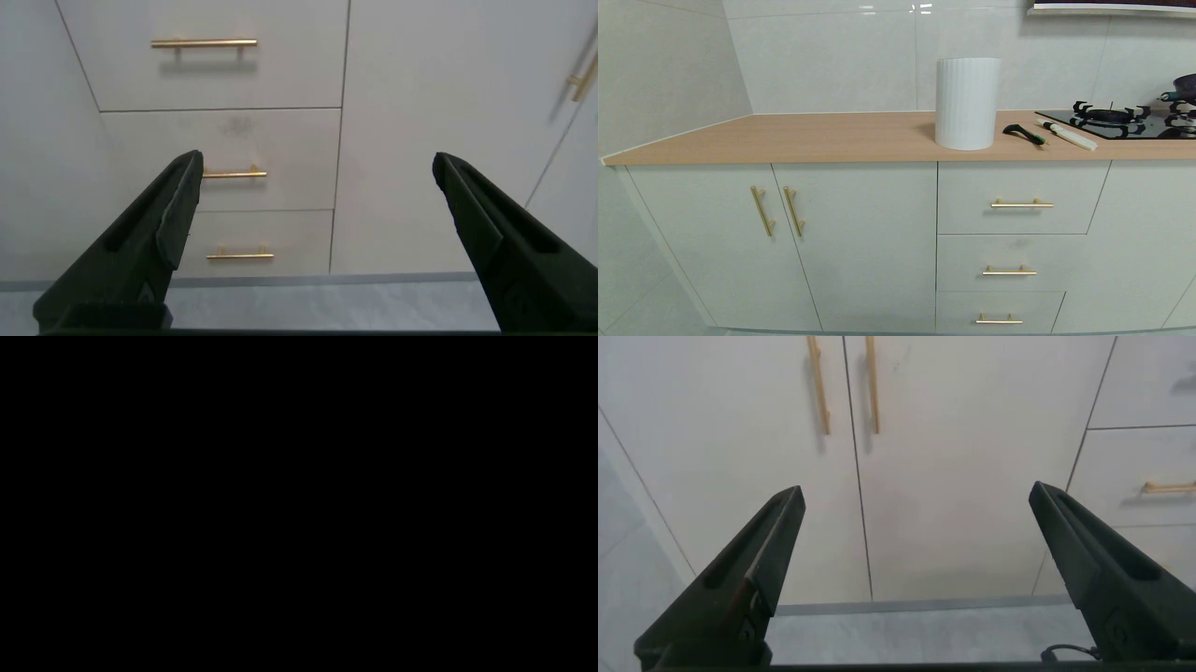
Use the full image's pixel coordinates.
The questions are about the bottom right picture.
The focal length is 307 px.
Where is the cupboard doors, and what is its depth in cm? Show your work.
Pixel: (785, 476)
Endpoints: (637, 472), (854, 465)
Apparent span = √((854 − 637)² + (472 − 465)²) = 217 px
Physical span ≈ 38.7 cm
Depth = focal length × physical span ÷ apparent span = 307 × 38.7 ÷ 217 = 54.8 cm
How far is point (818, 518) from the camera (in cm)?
60.5
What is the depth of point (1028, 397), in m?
0.48
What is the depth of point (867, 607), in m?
0.81
